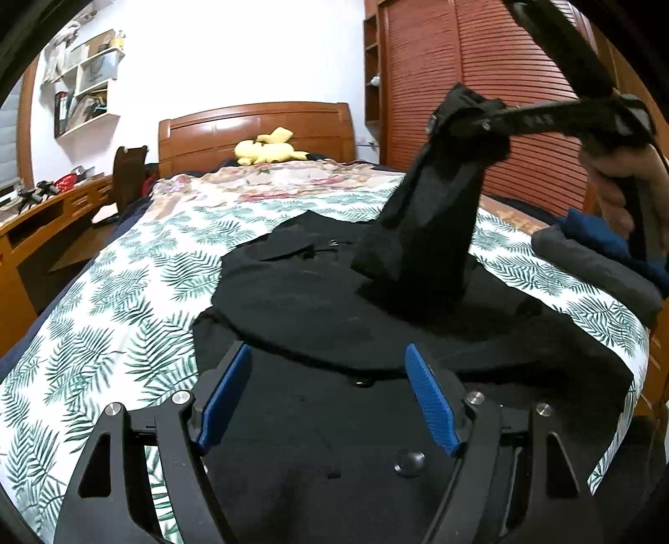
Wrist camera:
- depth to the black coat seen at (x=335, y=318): 29.4 centimetres
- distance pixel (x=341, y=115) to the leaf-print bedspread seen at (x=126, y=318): 197.3 centimetres
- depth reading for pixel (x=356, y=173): 130.3 centimetres
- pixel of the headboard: (x=255, y=126)
